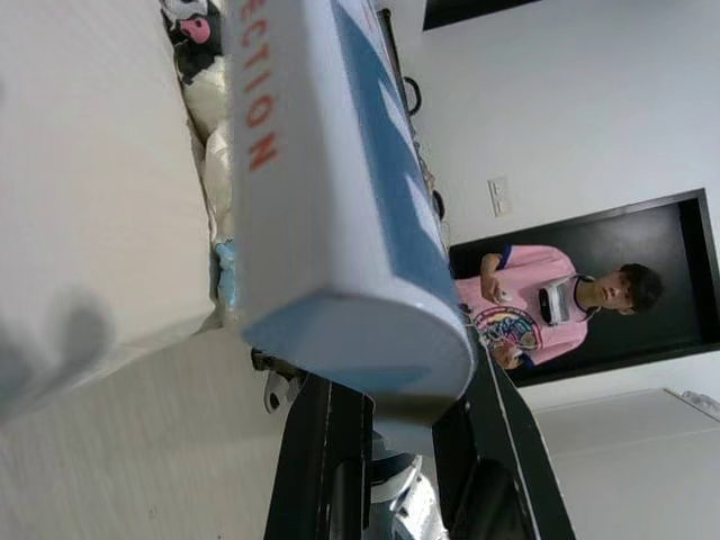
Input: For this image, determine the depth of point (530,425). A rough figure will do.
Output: 7 cm
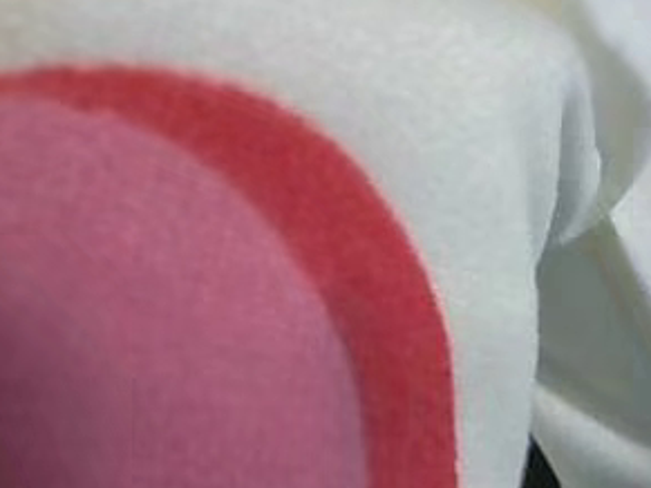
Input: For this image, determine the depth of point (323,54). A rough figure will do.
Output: 6 cm
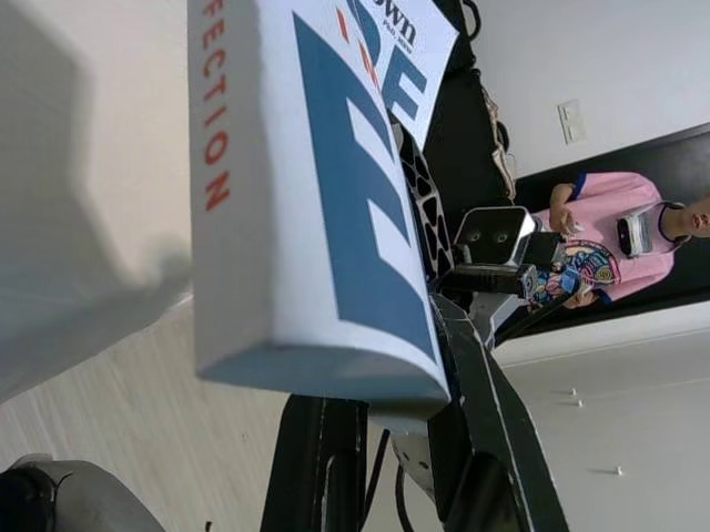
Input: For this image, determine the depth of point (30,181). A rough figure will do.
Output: 19 cm
